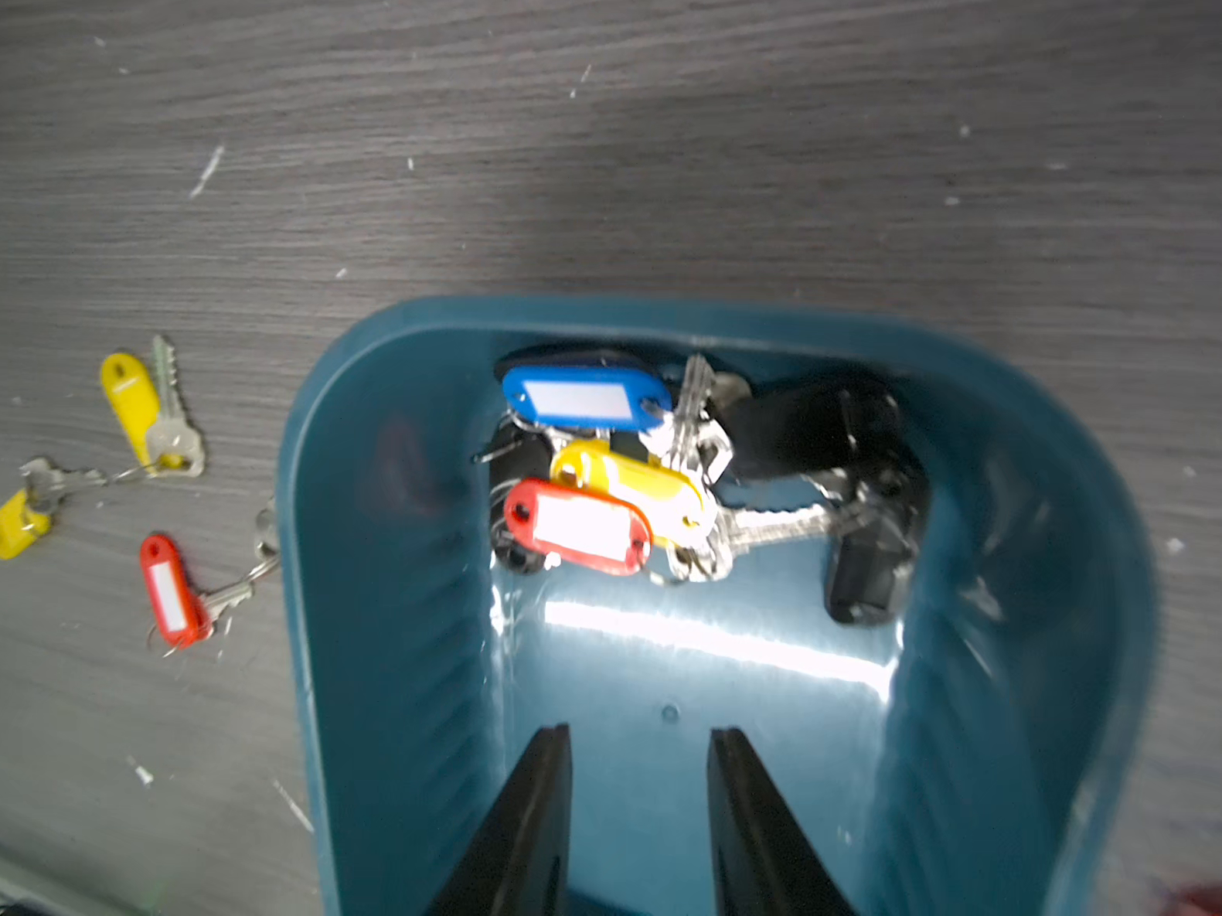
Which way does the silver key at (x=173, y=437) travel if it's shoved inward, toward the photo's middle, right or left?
right

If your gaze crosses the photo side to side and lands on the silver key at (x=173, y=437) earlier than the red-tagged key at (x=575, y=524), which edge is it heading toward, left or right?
right

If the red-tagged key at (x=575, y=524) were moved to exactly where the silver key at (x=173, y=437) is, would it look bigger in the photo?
no

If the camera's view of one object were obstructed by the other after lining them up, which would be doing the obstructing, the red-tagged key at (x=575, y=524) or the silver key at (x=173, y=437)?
the red-tagged key

